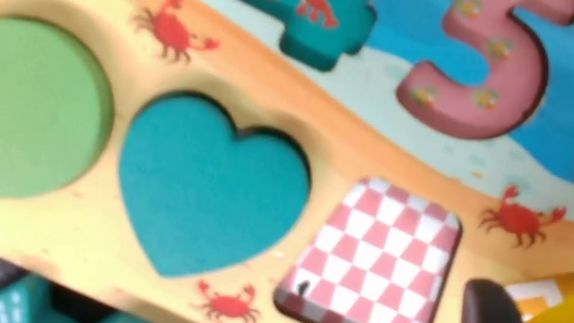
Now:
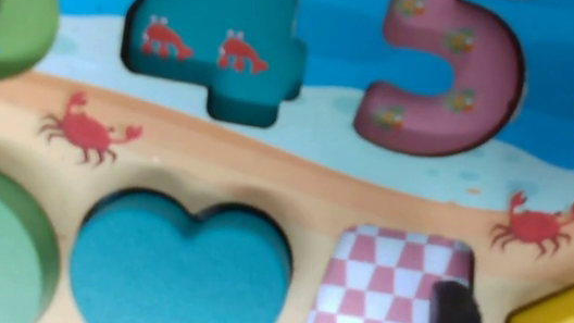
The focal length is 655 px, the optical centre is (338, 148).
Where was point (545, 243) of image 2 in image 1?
[523, 236]
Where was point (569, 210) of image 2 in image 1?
[550, 213]
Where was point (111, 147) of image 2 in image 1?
[188, 51]
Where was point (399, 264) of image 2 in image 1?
[395, 224]
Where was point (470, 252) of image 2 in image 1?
[459, 228]
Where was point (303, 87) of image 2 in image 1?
[364, 47]
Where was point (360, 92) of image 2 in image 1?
[409, 66]
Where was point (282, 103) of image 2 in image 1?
[342, 55]
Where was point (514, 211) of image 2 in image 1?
[506, 201]
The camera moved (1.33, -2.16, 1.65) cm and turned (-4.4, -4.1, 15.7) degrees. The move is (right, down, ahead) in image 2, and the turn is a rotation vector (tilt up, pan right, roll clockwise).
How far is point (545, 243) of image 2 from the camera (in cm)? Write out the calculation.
In image 1: (523, 236)
Lens distortion: small
With the camera's turn undone = (523, 236) rotated by (4.4, 4.1, -15.7) degrees = (584, 127)
Shift in y = 127 − 243 = -116 px
Pixels from centre = 127 − 148 = -21 px
Depth = (focal length × move down − pixels from centre × move ahead) / shift = (655 × (-2.16) − (-21) × 1.65) / (-116) = (-1414.8 − (-34.65)) / (-116) = -1380.15 / (-116) = 11.9 cm
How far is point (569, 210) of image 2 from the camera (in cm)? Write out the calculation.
In image 1: (550, 213)
Lens distortion: small
With the camera's turn undone = (550, 213) rotated by (4.4, 4.1, -15.7) degrees = (605, 96)
Shift in y = 96 − 210 = -114 px
Pixels from centre = 96 − 148 = -52 px
Depth = (focal length × move down − pixels from centre × move ahead) / shift = (655 × (-2.16) − (-52) × 1.65) / (-114) = (-1414.8 − (-85.8)) / (-114) = -1329 / (-114) = 11.7 cm
